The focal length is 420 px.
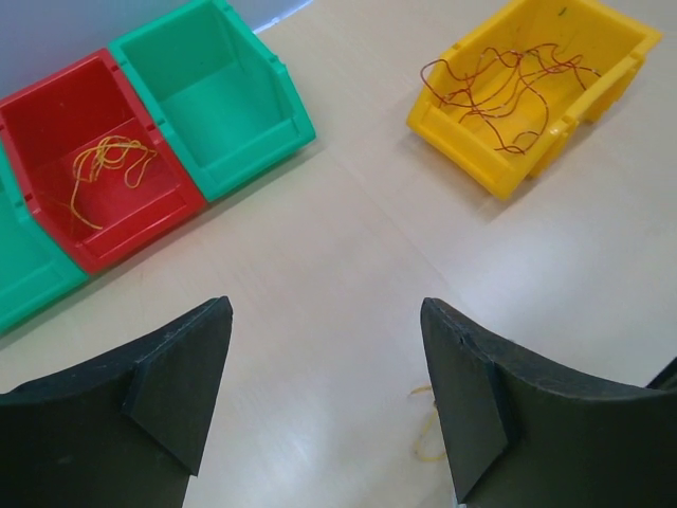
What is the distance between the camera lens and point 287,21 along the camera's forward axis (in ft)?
1.631

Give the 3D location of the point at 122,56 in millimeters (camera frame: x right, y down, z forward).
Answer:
(-207, -191, 386)

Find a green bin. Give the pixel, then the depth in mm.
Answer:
[254, 116], 441 mm

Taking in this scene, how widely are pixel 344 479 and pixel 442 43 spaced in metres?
0.446

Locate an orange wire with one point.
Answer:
[103,152]

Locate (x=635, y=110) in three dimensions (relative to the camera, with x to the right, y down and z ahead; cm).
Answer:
(28.7, -14.6, 40.0)

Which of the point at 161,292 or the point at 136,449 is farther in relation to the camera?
the point at 161,292

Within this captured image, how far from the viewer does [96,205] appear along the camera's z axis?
41.2cm

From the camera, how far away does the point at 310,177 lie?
0.409 meters

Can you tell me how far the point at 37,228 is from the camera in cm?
32.9

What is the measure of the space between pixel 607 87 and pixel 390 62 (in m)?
0.220

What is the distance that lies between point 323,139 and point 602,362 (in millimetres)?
319

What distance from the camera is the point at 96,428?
0.228ft

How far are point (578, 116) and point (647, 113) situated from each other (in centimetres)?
14.7

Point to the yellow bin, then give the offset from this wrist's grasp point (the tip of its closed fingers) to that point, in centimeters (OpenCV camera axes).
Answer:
(465,159), offset (11.5, -10.5, 21.3)

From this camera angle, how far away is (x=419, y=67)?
44.9 cm

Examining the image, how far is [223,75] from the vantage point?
468 mm

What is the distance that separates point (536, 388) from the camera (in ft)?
0.219

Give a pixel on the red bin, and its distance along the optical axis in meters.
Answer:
(53, 106), 0.397 meters

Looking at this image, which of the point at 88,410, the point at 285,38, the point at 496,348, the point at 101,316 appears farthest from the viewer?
the point at 285,38

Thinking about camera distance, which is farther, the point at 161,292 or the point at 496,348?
the point at 161,292
